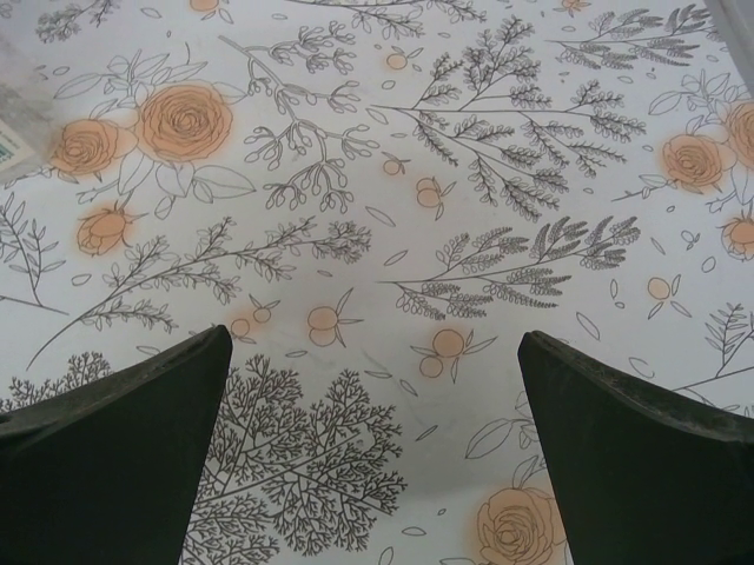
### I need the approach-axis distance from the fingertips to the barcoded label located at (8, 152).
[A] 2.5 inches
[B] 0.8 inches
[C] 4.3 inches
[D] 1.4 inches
[A] 2.5 inches

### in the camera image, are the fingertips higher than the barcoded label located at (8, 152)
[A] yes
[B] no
[B] no

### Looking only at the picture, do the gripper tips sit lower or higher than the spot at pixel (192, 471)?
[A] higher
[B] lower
[A] higher

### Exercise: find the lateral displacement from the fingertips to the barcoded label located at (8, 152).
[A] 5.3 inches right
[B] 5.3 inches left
[B] 5.3 inches left

